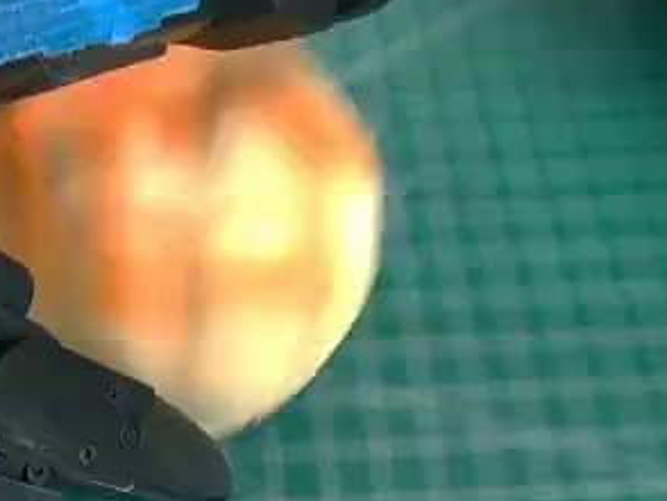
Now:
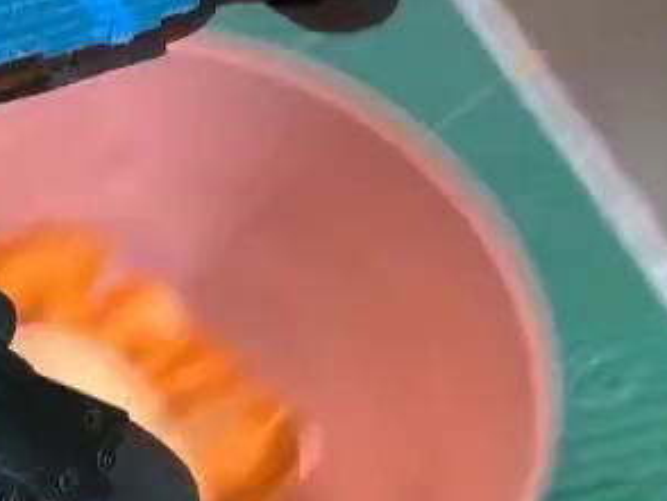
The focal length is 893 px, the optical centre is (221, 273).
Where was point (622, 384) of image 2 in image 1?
out of view
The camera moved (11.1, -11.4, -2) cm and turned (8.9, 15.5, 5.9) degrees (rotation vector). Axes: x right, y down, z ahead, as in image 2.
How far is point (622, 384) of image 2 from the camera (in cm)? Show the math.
In image 1: out of view, so can't triangulate
Depth by eye ≈ 33.0 cm
